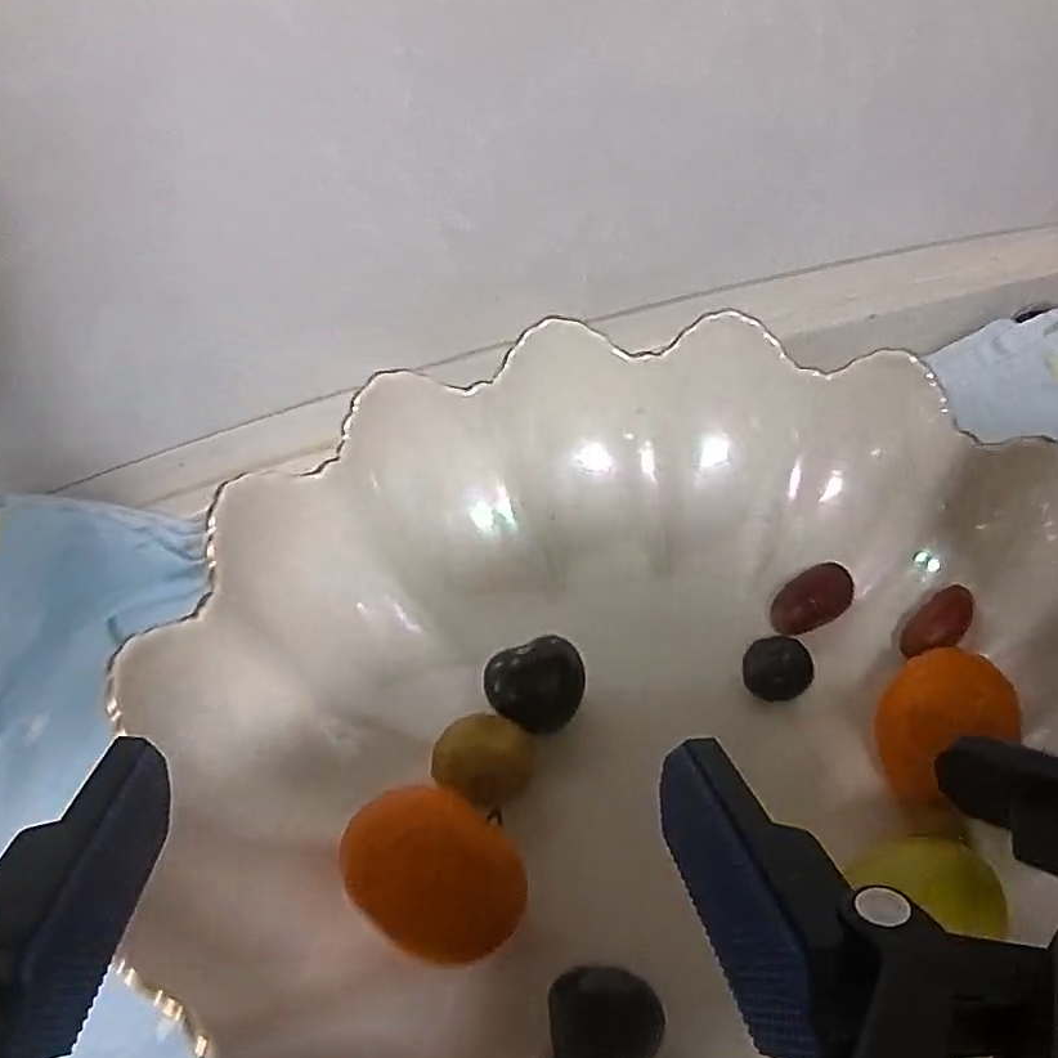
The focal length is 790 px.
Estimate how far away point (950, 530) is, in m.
0.210
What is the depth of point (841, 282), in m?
0.288
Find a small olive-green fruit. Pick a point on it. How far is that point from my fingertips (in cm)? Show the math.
Where the fingertips would meet: at (413, 746), depth ~ 13.1 cm
Small olive-green fruit: at (483, 756), depth ~ 20.2 cm
Ahead = object depth - fingertip depth = 20.2 - 13.1 = 7.1 cm
Right of the fingertips ~ 1.8 cm
Down from the fingertips ~ 2.2 cm
Straight-line distance = sqrt(ahead**2 + right**2 + down**2) = sqrt(7.1**2 + 1.8**2 + 2.2**2) = 7.6 cm
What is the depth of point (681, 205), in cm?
25.3
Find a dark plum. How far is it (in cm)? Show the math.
Position in the image: (533, 681)
Edge pixels: (490, 705), (584, 671)
Apparent size = sqrt((584 - 490)**2 + (705 - 671)**2) = 100 px
Real size ~ 2.8 cm
Depth = focal length * real size / apparent size = 790 * 2.8 / 100 = 22.1 cm
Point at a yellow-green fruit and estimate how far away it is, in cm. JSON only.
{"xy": [937, 883], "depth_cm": 13.1}
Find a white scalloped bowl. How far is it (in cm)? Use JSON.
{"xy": [628, 489], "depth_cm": 25.7}
